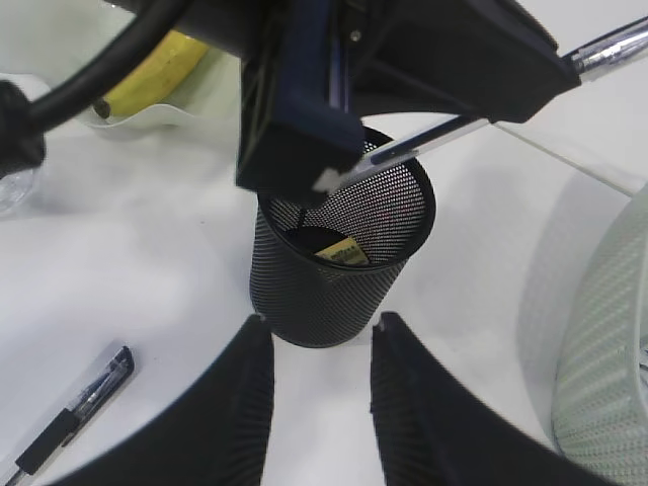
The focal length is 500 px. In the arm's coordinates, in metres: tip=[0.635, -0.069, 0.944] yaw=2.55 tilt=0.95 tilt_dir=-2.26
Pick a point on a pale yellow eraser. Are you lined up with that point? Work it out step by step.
Pale yellow eraser: at (342, 251)
Spot straight below the gripper: (275, 424)
Offset right in the picture ≈ 0.037 m
Offset up in the picture ≈ 0.098 m
Picture right, in the arm's axes = (cos(yaw), sin(yaw)) = (cos(2.55), sin(2.55)) = (-0.830, 0.558)
Picture up, in the arm's axes = (-sin(yaw), cos(yaw)) = (-0.558, -0.830)
Move = offset right × picture right + offset up × picture up = 0.037 × (-0.830, 0.558) + 0.098 × (-0.558, -0.830) = (-0.085, -0.061) m
Target = tip + move = (0.635, -0.069) + (-0.085, -0.061) = (0.550, -0.130) m
Length of the move = √((-0.085)² + (-0.061)²) = 0.105 m
Lined up (within 0.02 m)? 0.105 ≥ 0.02, so no
